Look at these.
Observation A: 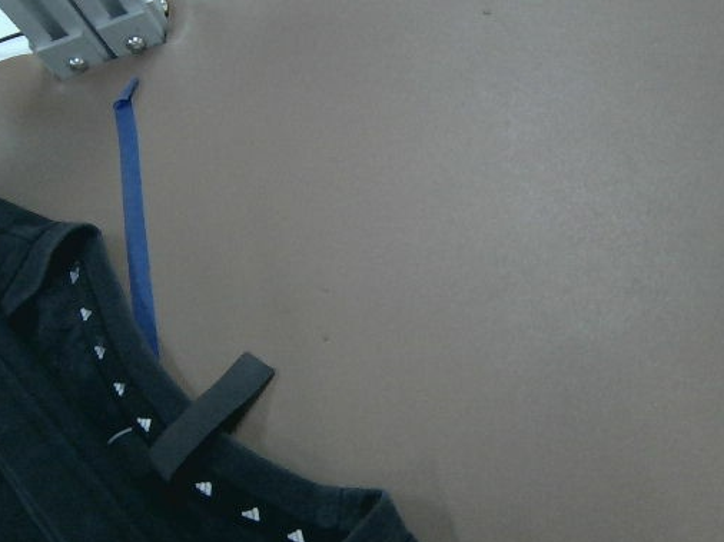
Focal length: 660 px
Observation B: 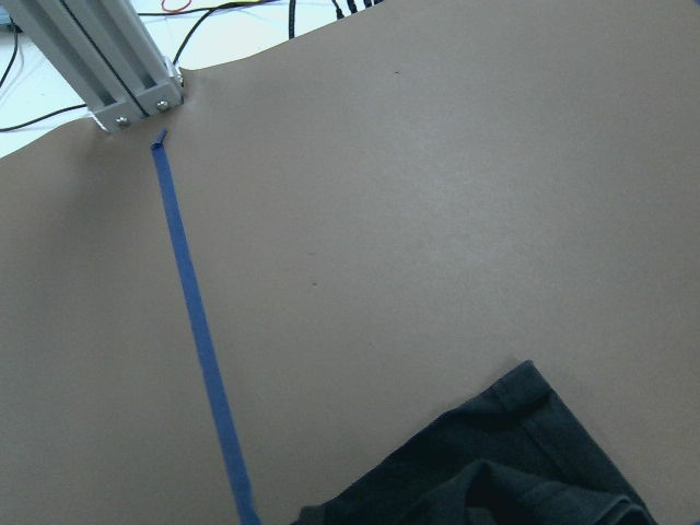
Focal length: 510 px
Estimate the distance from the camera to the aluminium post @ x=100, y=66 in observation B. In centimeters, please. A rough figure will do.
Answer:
That's 34 centimetres.
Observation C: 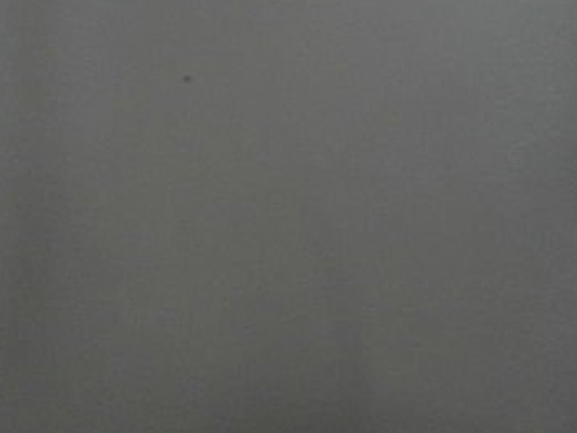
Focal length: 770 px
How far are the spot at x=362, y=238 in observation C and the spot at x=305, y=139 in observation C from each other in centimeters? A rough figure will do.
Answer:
I get 5 centimetres.
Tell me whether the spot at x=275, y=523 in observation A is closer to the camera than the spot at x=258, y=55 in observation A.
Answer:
yes
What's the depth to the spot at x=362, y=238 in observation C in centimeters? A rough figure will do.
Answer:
That's 28 centimetres.
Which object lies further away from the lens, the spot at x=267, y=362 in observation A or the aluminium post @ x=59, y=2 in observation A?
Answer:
Looks like the aluminium post @ x=59, y=2 in observation A.
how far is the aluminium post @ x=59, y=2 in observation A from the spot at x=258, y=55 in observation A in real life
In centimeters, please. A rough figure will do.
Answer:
Approximately 10 centimetres.
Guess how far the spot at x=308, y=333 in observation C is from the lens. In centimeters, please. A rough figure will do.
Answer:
I'd estimate 27 centimetres.
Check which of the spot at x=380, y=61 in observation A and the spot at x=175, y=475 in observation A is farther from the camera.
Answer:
The spot at x=380, y=61 in observation A is the farther one.
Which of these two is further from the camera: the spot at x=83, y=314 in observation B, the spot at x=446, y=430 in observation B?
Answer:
the spot at x=83, y=314 in observation B
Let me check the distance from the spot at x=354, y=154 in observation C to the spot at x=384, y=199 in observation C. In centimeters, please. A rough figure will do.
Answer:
Looks like 2 centimetres.
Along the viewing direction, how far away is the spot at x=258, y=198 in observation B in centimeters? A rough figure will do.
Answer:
That's 34 centimetres.
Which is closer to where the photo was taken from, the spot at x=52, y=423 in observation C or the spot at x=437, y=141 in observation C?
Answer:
The spot at x=52, y=423 in observation C is the nearer one.
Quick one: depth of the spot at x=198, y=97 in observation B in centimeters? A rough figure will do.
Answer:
39 centimetres from the camera.
